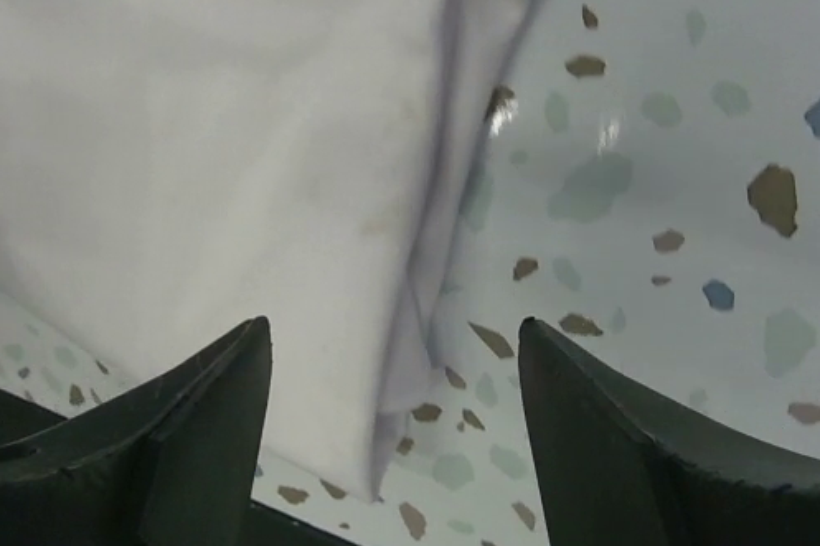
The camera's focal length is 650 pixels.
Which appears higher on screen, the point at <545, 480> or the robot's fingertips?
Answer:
In the camera image, the robot's fingertips appear higher than the point at <545, 480>.
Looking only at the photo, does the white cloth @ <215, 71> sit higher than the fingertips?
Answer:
Yes.
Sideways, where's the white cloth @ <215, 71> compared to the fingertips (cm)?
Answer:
Roughly 5.8 cm left.
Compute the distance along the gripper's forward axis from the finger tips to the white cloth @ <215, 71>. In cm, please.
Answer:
Still 9.7 cm.
